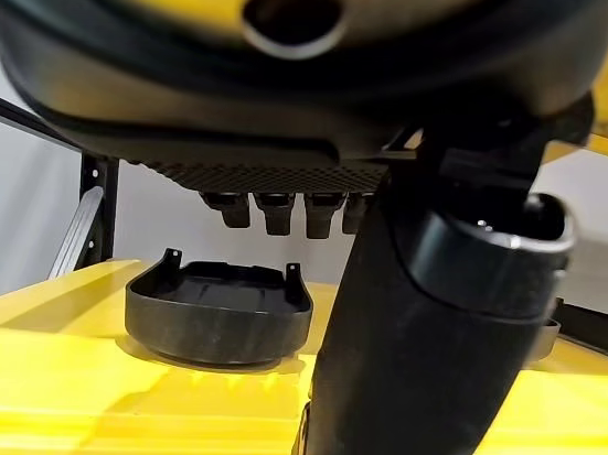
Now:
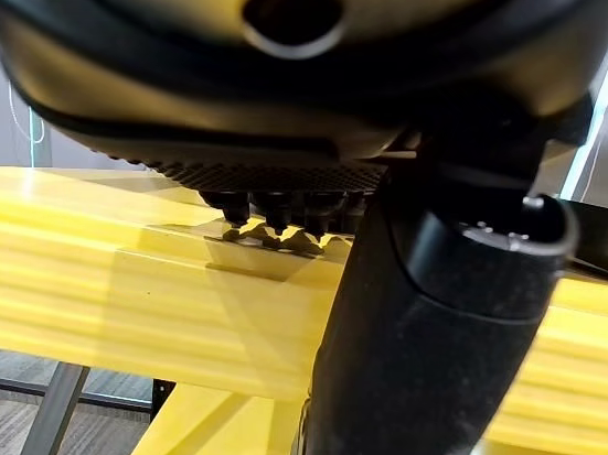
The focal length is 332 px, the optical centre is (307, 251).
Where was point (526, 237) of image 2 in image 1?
on the gripper
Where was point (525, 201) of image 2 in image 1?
on the gripper
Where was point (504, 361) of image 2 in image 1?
on the gripper
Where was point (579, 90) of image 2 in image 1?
on the gripper
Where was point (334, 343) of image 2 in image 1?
on the gripper
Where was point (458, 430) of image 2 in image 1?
on the gripper
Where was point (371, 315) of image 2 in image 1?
on the gripper
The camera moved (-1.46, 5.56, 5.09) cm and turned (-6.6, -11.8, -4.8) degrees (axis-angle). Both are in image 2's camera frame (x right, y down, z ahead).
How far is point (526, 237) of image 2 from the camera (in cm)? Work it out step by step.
In image 1: it moves with the camera, so can't triangulate
Depth ≈ 5.6 cm
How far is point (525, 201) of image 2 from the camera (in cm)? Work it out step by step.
In image 1: it moves with the camera, so can't triangulate
Depth ≈ 5.8 cm
